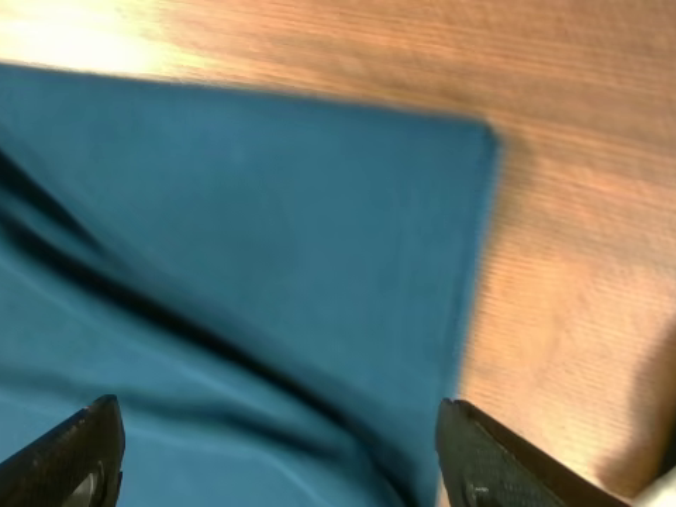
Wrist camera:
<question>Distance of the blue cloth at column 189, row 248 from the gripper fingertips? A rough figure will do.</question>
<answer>Around 13 cm</answer>
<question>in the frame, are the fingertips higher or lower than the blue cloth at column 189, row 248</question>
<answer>Lower</answer>
